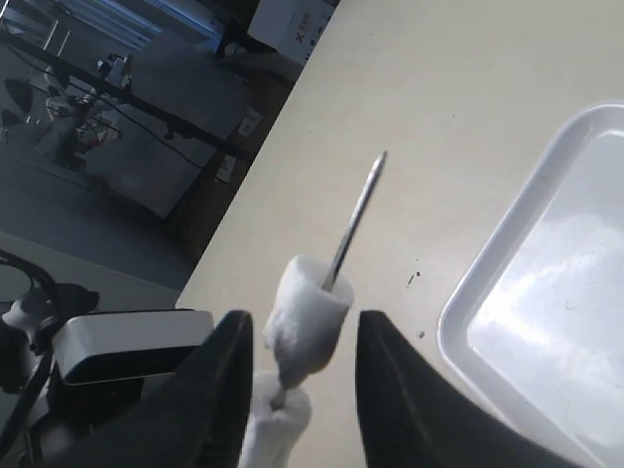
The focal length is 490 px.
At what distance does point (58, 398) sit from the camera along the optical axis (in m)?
0.25

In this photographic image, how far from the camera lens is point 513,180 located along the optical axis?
34.3 cm

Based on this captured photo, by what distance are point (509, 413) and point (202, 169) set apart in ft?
5.09

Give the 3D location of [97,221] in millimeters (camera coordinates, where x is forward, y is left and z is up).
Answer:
(1719, 751, 44)

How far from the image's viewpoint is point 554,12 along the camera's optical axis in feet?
1.23

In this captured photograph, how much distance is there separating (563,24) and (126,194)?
163.6 centimetres

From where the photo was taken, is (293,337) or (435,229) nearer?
(293,337)

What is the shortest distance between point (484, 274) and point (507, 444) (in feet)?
0.90

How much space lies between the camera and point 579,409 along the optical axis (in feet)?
0.81

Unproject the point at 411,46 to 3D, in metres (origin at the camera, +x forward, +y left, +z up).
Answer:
(0.547, -0.112, 0.212)

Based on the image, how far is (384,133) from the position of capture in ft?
1.71

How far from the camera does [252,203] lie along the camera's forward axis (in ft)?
2.58

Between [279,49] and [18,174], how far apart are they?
109.0 centimetres

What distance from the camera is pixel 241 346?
3.91 inches

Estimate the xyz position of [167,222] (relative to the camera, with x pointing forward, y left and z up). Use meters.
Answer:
(1.799, 0.533, 0.042)

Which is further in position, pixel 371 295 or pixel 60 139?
pixel 60 139

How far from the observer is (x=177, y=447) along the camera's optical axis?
64 mm

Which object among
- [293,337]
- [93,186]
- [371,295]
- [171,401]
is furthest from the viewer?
[93,186]

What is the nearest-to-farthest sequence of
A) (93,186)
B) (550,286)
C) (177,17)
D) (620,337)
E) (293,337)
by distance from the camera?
(293,337), (620,337), (550,286), (93,186), (177,17)

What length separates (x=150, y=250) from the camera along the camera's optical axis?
1.70m

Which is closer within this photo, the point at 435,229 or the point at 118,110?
the point at 435,229

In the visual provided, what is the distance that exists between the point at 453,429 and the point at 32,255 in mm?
1550

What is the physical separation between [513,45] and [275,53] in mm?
1199
